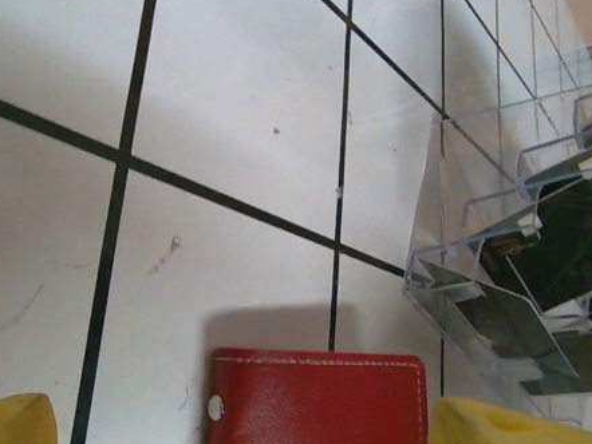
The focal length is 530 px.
finger alignment to the wallet (inches)	right: 0.9 / down: 1.8
TCP to the wallet along tool axis (inches)	1.6
